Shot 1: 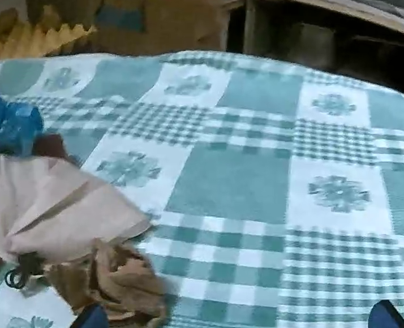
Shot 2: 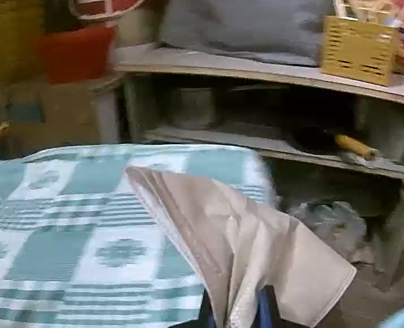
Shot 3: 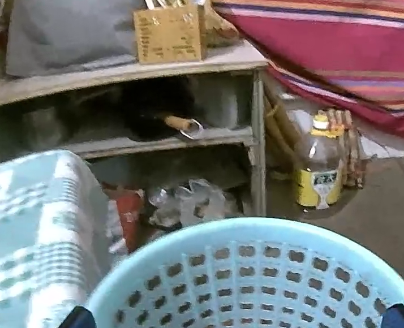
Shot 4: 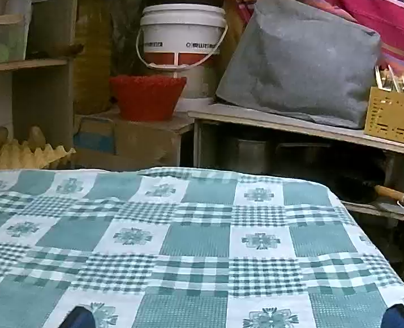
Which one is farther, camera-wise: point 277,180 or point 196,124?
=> Point 196,124
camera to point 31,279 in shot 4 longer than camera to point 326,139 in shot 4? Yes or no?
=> No
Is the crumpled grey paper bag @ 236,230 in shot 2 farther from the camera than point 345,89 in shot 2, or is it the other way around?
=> Point 345,89 in shot 2
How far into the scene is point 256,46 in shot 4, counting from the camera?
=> 102.9 cm
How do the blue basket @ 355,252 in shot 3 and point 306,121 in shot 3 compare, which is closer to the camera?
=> The blue basket @ 355,252 in shot 3
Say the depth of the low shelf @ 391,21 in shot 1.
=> 56.6 cm
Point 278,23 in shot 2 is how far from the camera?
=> 73.3 cm
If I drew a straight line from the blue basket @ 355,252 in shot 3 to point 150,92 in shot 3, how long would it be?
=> 85.6 cm
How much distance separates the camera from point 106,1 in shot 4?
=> 114.2 cm
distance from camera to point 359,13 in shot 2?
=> 63.5 cm
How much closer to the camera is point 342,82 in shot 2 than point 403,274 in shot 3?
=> 17.4 cm
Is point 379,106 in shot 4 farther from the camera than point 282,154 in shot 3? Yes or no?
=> No
